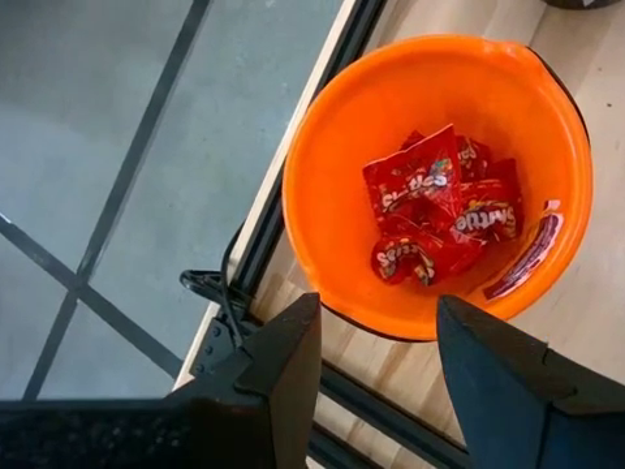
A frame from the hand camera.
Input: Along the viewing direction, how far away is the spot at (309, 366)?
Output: 8.5 cm
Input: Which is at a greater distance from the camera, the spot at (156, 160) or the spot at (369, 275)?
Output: the spot at (156, 160)
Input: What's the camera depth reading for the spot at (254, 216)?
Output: 42.8 cm
